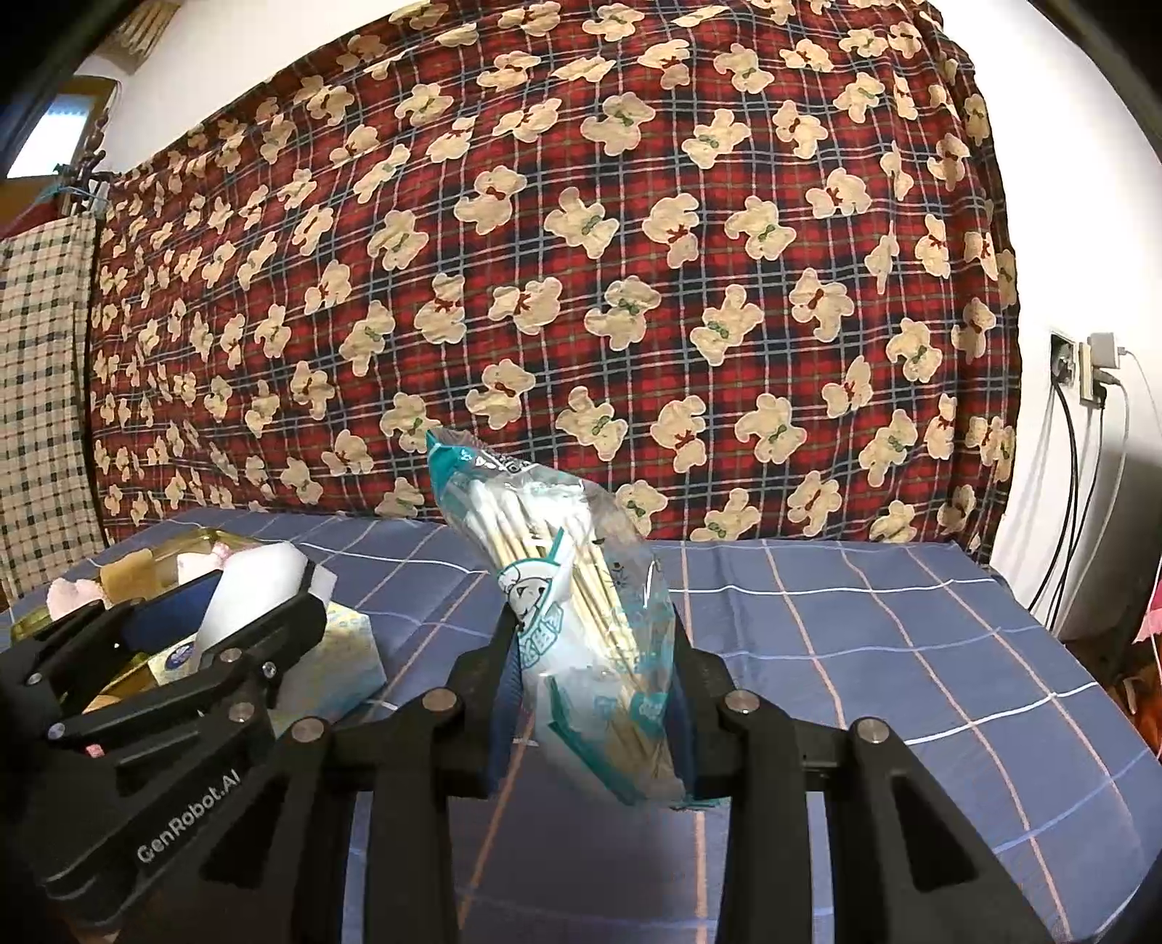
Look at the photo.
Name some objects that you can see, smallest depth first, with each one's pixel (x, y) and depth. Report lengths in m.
white foam block: [254, 582]; 0.122 m
light blue tissue box: [345, 668]; 0.212 m

